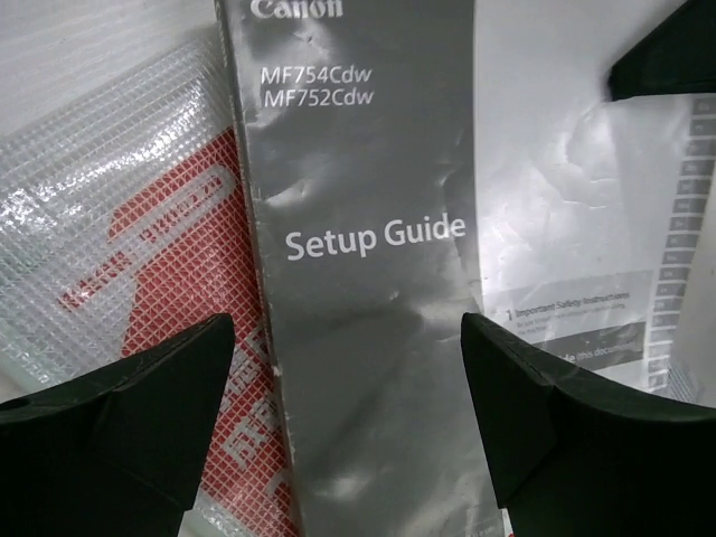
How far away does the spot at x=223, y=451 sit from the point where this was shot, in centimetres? ~16 cm
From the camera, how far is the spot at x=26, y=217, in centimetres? ~14 cm
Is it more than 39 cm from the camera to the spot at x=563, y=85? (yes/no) no
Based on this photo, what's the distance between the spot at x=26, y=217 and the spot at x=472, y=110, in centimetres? ~16 cm
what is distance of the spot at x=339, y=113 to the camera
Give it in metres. ~0.15 m
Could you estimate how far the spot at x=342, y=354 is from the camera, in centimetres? ~16 cm
